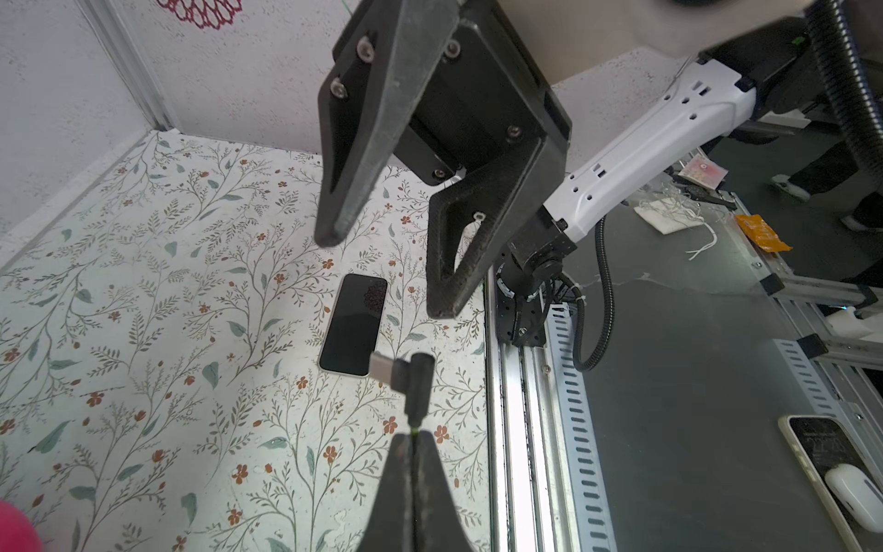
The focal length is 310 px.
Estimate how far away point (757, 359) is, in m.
0.470
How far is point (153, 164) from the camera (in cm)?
59.2
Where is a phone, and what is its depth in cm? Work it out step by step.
Location: (353, 324)
Edges: (341, 373), (368, 276)
Size in the image = √((368 − 341)² + (373 − 276)²) = 101 px
Real size ≈ 14.4 cm
Depth = focal length × real size ÷ size in the image = 310 × 14.4 ÷ 101 = 44.2 cm
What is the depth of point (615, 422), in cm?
39.9
